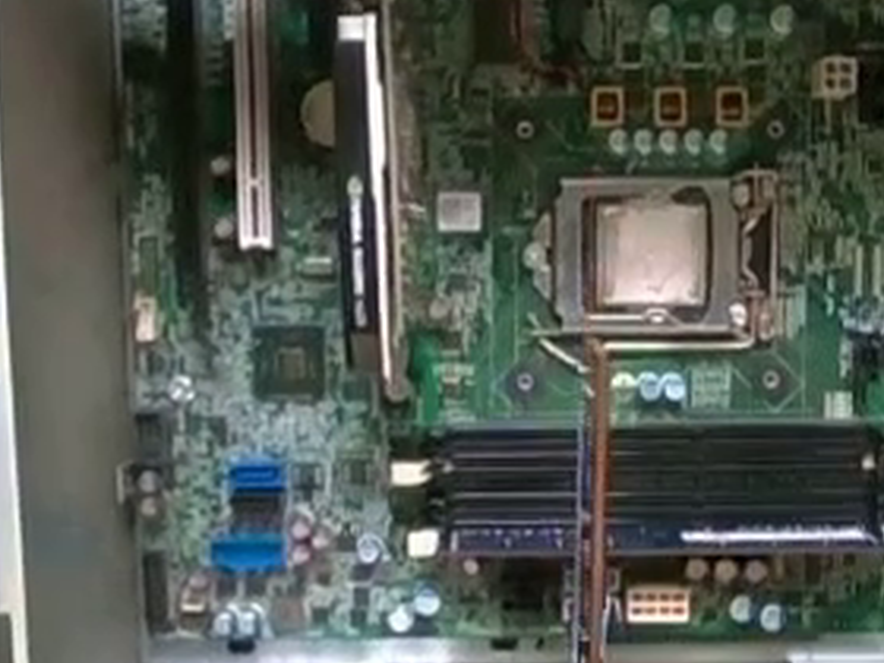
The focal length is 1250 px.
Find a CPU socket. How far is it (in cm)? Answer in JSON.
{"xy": [655, 257], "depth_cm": 37.2}
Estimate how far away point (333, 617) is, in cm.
39.2
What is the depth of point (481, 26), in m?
0.369
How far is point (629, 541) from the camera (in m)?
0.367
